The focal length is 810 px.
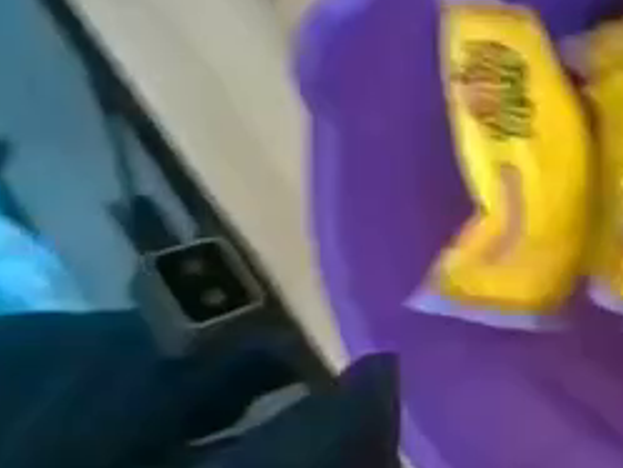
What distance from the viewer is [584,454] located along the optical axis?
18.6 cm

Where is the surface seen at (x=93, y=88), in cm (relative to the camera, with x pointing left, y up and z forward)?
(11.6, 8.1, 49.5)

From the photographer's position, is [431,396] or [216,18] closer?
[431,396]

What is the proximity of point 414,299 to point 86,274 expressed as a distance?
211.3 cm

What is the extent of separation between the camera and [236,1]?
1.325 ft

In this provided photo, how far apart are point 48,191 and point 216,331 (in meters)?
1.960

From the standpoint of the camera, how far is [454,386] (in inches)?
7.62

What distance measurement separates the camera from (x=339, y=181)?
194mm

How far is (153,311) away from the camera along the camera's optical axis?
0.400 metres

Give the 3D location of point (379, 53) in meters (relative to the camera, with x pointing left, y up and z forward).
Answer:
(-0.015, 0.040, 0.181)

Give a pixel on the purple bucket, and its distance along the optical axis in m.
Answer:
[449, 449], 0.186 m

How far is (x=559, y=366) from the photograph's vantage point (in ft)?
0.665

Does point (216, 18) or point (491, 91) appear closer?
point (491, 91)

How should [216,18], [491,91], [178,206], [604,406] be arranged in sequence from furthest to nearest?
[178,206], [216,18], [604,406], [491,91]

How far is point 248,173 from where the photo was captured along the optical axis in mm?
422

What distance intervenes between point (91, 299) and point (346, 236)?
2.114 metres

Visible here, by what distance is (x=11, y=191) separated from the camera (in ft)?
7.861

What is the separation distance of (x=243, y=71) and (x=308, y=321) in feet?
0.410
